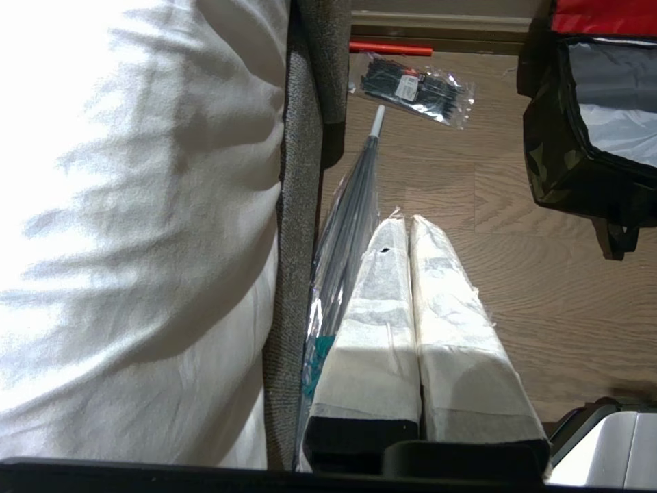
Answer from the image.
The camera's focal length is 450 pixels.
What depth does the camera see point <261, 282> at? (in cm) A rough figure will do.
36
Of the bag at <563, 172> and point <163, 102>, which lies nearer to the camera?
point <163, 102>
